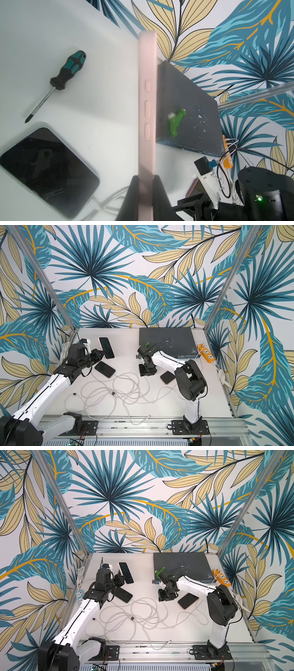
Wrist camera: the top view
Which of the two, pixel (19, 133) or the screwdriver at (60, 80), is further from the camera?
The screwdriver at (60, 80)
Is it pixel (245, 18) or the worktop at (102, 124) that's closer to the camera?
The worktop at (102, 124)
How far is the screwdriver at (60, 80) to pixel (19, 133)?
Approximately 4 inches
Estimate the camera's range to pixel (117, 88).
Approximately 13 inches
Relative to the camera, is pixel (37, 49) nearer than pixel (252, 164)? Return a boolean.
True
